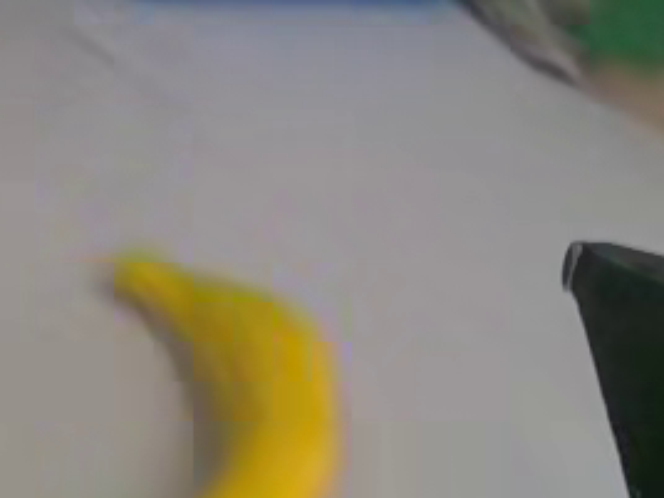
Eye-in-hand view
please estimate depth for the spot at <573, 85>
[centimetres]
57.1 centimetres from the camera.
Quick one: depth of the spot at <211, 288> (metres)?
I'd say 0.255 metres.
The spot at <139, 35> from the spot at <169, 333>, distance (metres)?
Close to 0.185 metres.
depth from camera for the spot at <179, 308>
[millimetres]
256 millimetres or so.
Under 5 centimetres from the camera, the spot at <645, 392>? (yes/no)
No
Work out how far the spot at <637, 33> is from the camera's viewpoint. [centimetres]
About 54.8 centimetres.
